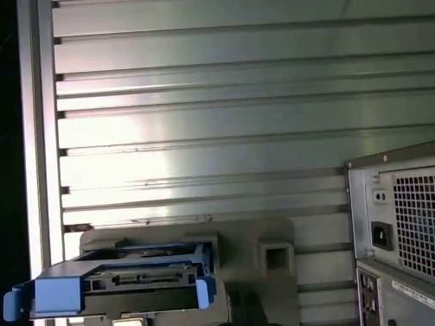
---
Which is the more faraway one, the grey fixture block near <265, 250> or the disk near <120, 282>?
the grey fixture block

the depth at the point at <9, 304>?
around 185 mm

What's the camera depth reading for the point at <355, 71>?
around 372 mm

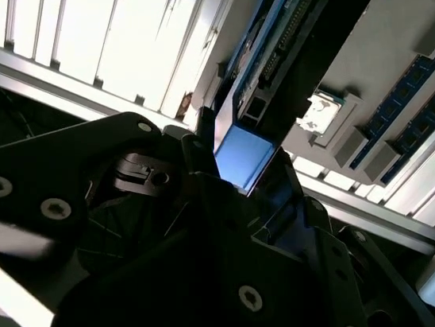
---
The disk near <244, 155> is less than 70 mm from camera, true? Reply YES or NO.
NO

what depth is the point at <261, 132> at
around 137 mm

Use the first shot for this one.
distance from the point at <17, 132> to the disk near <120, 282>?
around 1186 mm

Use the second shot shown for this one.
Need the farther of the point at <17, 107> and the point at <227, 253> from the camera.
the point at <17, 107>

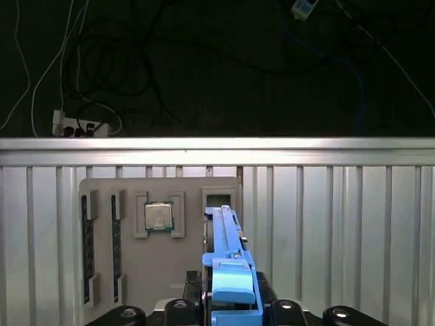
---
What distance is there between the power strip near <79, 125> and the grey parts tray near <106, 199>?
around 931 mm

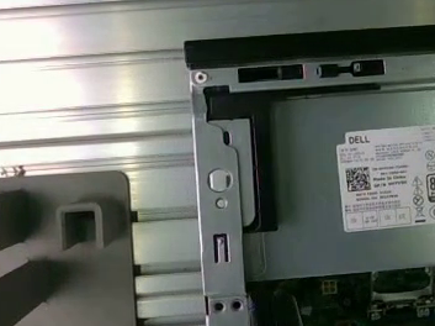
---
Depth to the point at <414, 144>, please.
around 207 mm

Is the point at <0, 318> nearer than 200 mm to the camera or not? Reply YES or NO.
NO

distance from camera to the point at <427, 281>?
around 341 mm

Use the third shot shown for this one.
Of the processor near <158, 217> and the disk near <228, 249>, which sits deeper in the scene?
the processor

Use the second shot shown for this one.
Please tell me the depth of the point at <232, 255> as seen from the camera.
around 73 mm

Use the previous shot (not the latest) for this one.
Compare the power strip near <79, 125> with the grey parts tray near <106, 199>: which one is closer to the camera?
the grey parts tray

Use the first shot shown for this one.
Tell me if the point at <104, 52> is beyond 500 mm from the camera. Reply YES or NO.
NO

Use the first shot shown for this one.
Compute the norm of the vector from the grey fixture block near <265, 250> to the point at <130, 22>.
around 275 mm

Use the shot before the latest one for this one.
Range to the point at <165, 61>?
around 1224 mm

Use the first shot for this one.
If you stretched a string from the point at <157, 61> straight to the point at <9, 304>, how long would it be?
around 266 mm

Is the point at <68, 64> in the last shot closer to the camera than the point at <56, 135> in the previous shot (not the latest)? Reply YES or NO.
YES

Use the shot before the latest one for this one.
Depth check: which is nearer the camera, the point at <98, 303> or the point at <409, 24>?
the point at <98, 303>

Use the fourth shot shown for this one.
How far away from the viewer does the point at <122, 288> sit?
around 368 mm

